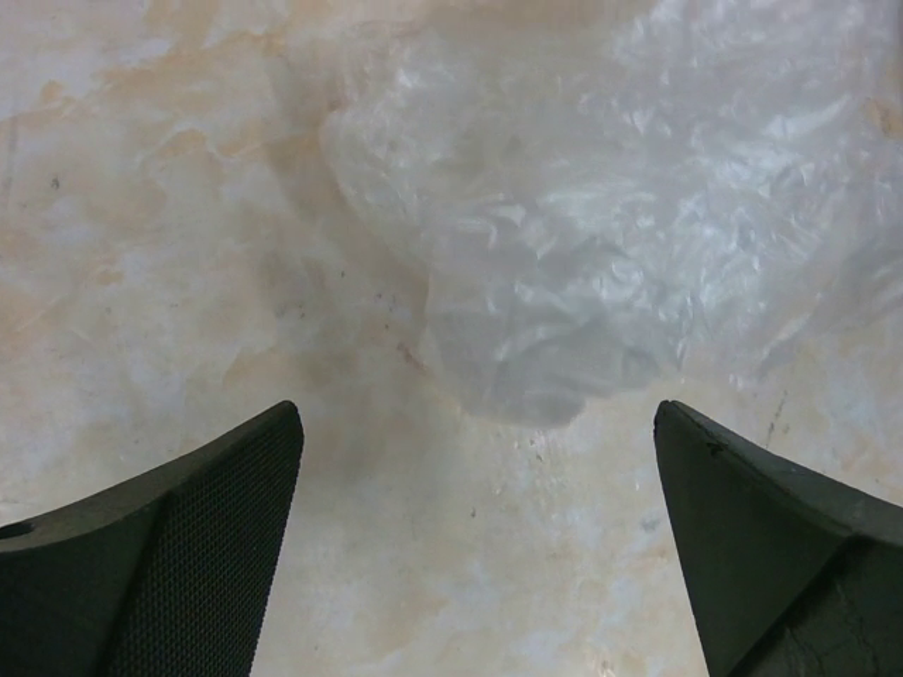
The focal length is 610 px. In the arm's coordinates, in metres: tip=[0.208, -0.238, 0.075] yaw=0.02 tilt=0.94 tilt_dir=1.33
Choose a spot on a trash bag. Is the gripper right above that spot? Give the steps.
Trash bag: pixel (632, 165)
Spot straight below the gripper: (418, 400)
Error right in the picture ≈ 0.081 m
Error up in the picture ≈ 0.087 m
Picture right, in the arm's axes = (cos(yaw), sin(yaw)) = (cos(0.02), sin(0.02)) = (1.000, 0.020)
Picture up, in the arm's axes = (-sin(yaw), cos(yaw)) = (-0.020, 1.000)
Move = error right × picture right + error up × picture up = 0.081 × (1.000, 0.020) + 0.087 × (-0.020, 1.000) = (0.079, 0.089) m
Goal = tip + move = (0.208, -0.238) + (0.079, 0.089) = (0.287, -0.149) m
Distance to move = √(0.079² + 0.089²) = 0.119 m
Lined up (within 0.02 m)? 0.119 ≥ 0.02, so no
